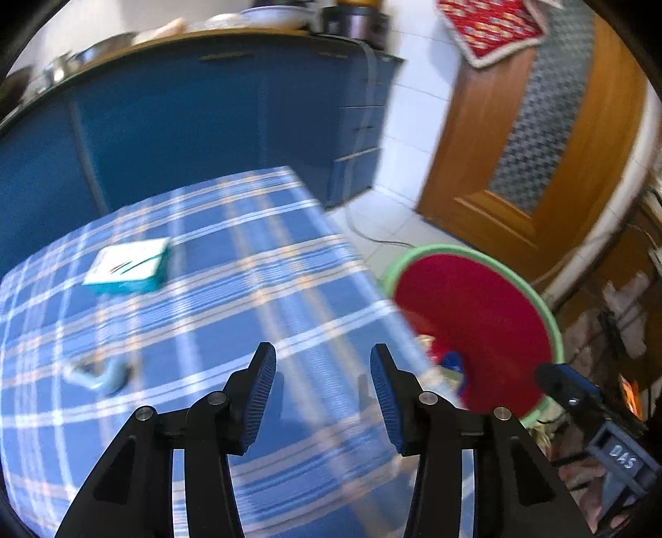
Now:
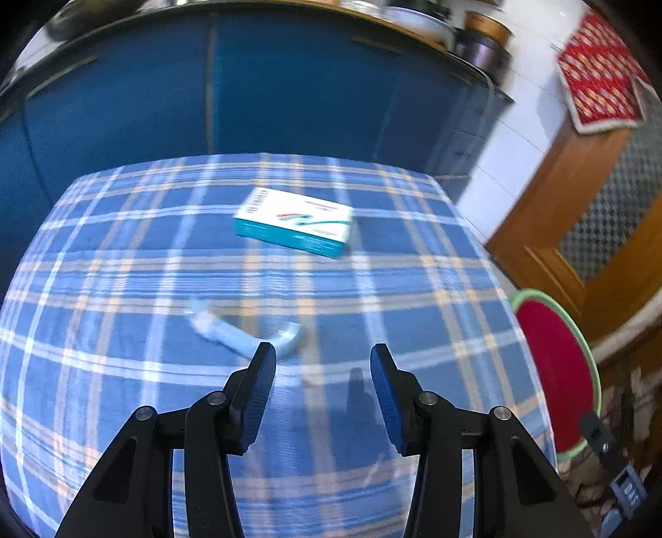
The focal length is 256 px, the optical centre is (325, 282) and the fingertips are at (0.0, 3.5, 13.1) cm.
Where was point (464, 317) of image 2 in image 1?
[291, 310]
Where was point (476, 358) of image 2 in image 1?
[308, 354]
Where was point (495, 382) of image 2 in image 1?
[342, 377]
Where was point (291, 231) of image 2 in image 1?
[116, 282]
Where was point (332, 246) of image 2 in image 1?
[147, 282]
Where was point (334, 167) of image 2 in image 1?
[177, 198]
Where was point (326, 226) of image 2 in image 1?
[141, 266]
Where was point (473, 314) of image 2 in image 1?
[305, 303]
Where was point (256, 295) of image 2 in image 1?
[104, 342]
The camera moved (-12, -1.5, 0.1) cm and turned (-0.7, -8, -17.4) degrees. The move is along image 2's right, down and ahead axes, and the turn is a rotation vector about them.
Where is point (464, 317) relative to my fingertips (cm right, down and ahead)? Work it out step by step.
Same point in image 1: (291, 310)
Lens distortion: too large to triangulate
Estimated depth ≈ 19.0 cm
Right of the camera ≈ 11.6 cm
Down from the camera ≈ 2.9 cm
From the fingertips = (right, down, depth) - fingertips = (11.6, 2.9, 19.0) - (0.0, 3.5, 13.1) = (11.6, -0.6, 5.9) cm
Between the fingers? no
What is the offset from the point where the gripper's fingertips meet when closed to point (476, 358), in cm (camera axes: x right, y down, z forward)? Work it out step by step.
Same point in image 1: (308, 354)
Lens distortion: too large to triangulate
Estimated depth ≈ 16.8 cm
Right of the camera ≈ 11.7 cm
Down from the camera ≈ 5.9 cm
From the fingertips = (right, down, depth) - fingertips = (11.7, 5.9, 16.8) - (0.0, 3.5, 13.1) = (11.7, 2.4, 3.7) cm
Between the fingers? no
